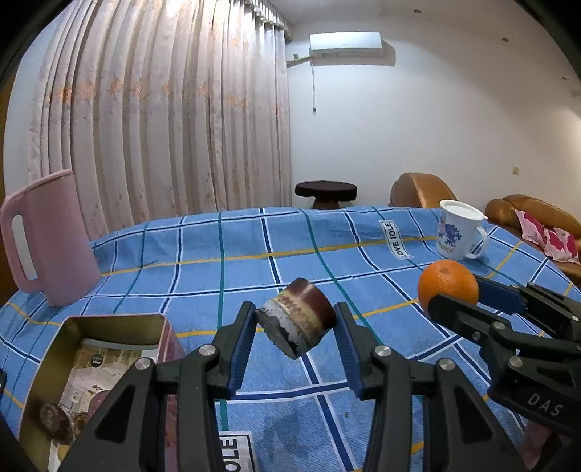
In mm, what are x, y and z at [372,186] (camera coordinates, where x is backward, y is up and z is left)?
(-2383, 730, -921)

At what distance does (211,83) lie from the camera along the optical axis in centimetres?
111.4

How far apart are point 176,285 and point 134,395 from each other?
0.275 metres

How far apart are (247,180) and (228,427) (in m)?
1.867

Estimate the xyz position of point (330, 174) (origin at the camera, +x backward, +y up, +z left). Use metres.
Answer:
(-2.479, 0.884, -0.444)

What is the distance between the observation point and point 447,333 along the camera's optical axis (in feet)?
0.629

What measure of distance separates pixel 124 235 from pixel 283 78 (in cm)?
246.0

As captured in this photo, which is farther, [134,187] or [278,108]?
[278,108]

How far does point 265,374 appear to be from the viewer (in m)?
0.172

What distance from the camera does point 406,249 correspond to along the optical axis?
1.279 feet

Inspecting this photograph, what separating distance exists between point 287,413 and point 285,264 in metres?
0.233

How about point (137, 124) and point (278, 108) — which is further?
point (278, 108)

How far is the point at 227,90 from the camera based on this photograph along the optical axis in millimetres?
1289

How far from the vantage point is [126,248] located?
0.345 metres

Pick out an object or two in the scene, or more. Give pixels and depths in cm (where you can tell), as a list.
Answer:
- blue checked tablecloth [225, 276]: 31.7 cm
- open gold tin box [90, 359]
- pink jug [47, 236]
- white mug [459, 229]: 31.9 cm

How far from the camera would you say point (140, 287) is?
0.284 m

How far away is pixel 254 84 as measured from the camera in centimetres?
158.6
